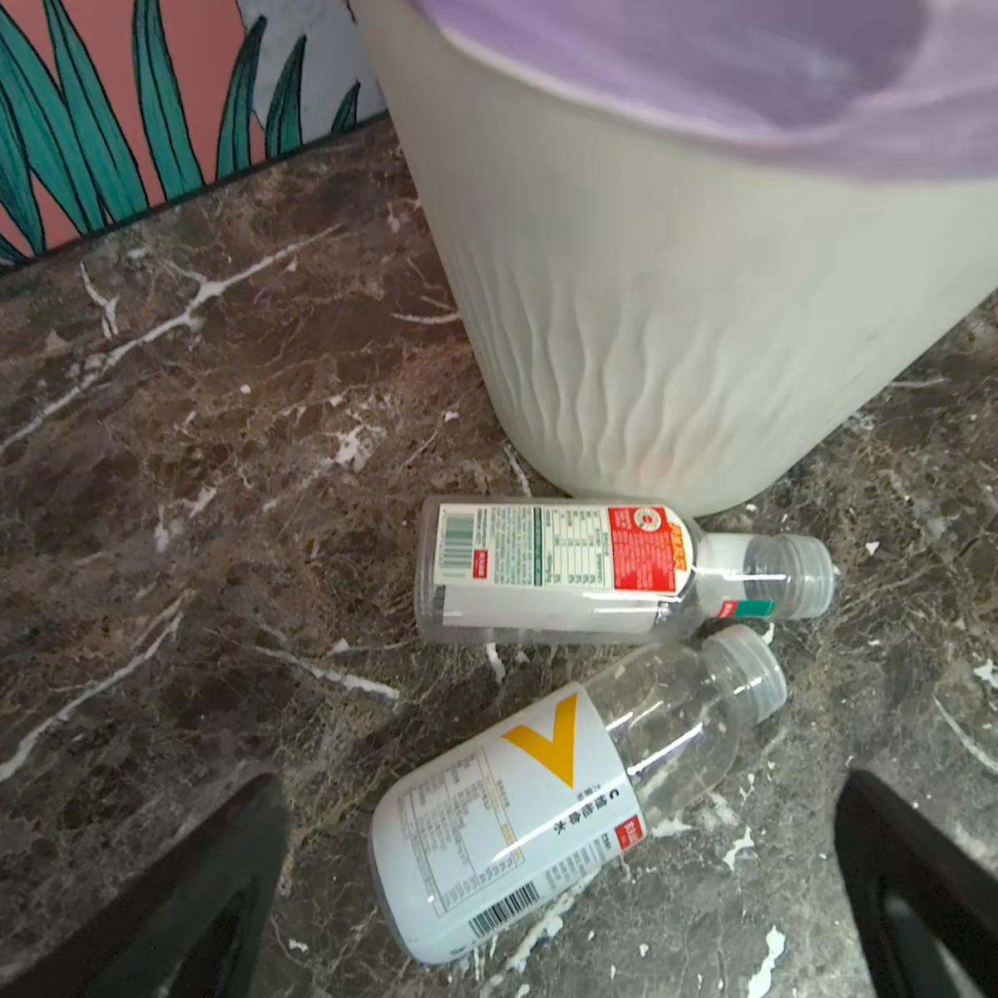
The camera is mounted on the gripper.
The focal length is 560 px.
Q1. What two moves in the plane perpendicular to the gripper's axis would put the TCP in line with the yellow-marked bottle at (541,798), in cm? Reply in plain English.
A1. Aligning the claw with the yellow-marked bottle at (541,798) in the end effector's frame takes 0.4 cm left and 11.4 cm down.

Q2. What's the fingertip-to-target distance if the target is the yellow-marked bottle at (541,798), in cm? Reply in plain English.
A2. Measured from the fingertips, the yellow-marked bottle at (541,798) is 14.1 cm away.

